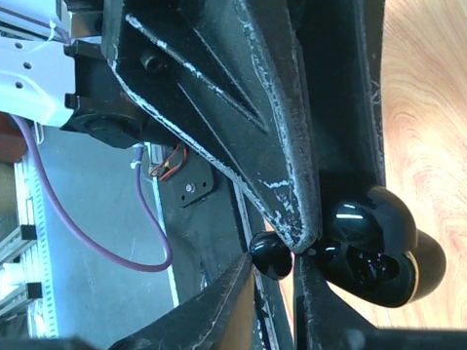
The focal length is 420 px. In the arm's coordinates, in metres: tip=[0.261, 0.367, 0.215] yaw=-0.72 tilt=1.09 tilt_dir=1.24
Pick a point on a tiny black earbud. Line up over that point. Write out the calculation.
Tiny black earbud: at (269, 252)
Going straight down, the gripper lands at: (442, 256)
Gap right in the image ≈ 0.007 m (as if seen from straight overhead; perspective puts the point's pixel left of the landing spot)
Gap up in the image ≈ 0.005 m
Image right, in the arm's axes = (cos(yaw), sin(yaw)) = (cos(-0.72), sin(-0.72)) = (0.752, -0.659)
Image up, in the arm's axes = (-sin(yaw), cos(yaw)) = (0.659, 0.752)
Move = gap right × image right + gap up × image up = 0.007 × (0.752, -0.659) + 0.005 × (0.659, 0.752) = (0.009, -0.001) m
New position = tip + move = (0.261, 0.367) + (0.009, -0.001) = (0.270, 0.366) m
Distance to move = √(0.009² + (-0.001)²) = 0.009 m
Already lined up (within 0.02 m)? 0.009 < 0.02, so yes
